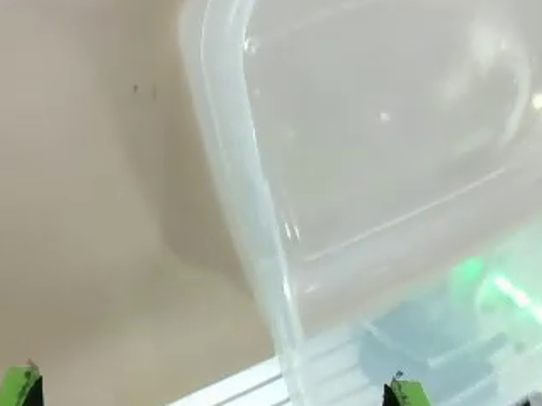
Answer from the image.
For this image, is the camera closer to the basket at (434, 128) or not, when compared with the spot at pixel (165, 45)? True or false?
false
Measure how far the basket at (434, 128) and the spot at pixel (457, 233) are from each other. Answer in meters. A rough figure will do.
0.07 meters
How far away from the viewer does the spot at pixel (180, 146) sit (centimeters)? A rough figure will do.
26 centimeters
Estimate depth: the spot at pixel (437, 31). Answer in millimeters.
303 millimeters
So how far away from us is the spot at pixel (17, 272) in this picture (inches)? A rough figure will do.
10 inches
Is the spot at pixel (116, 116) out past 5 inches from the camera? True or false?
true
